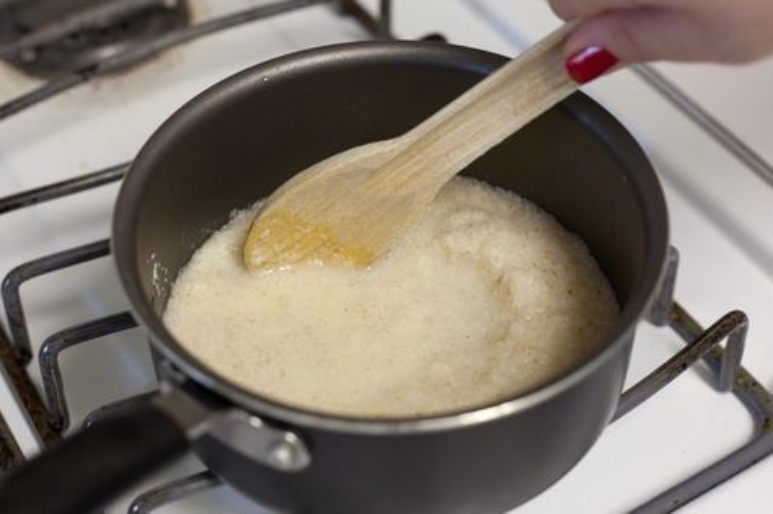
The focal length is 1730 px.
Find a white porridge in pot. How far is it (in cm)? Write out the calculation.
Location: (401, 312)
Edges: (176, 335), (610, 292)
Span in pixels = √((610 - 176)² + (335 - 292)²) = 436 px
True span ≈ 14.4 cm
Depth = focal length · true span / span in pixels = 1730 · 14.4 / 436 = 57.1 cm
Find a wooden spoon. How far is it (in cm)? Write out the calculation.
Location: (400, 170)
Edges: (250, 268), (573, 26)
Span in pixels = √((573 - 250)² + (268 - 26)²) = 404 px
True span ≈ 13.3 cm
Depth = focal length · true span / span in pixels = 1730 · 13.3 / 404 = 57.0 cm
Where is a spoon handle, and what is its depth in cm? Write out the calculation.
Location: (483, 116)
Edges: (392, 183), (574, 25)
Span in pixels = √((574 - 392)² + (183 - 25)²) = 241 px
True span ≈ 7.7 cm
Depth = focal length · true span / span in pixels = 1730 · 7.7 / 241 = 55.3 cm
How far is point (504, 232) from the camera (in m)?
0.600
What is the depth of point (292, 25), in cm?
73.4
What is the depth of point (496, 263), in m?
0.584
